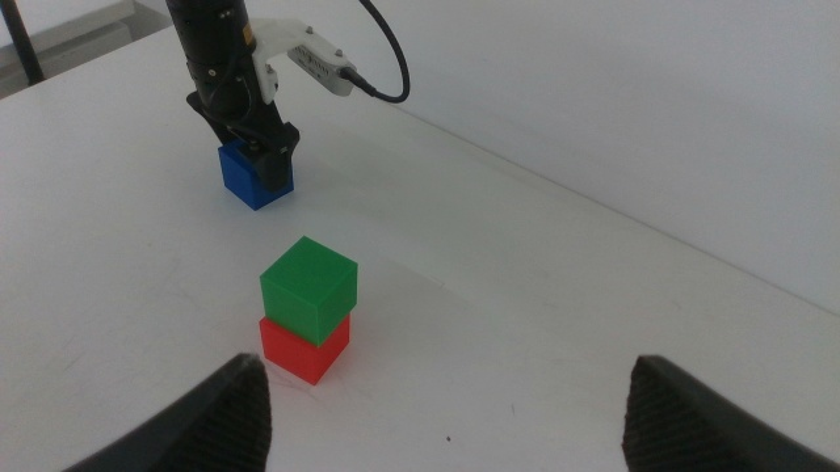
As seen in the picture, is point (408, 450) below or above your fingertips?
below

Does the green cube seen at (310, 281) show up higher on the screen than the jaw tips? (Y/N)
Y

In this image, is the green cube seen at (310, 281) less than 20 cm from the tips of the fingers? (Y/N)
N

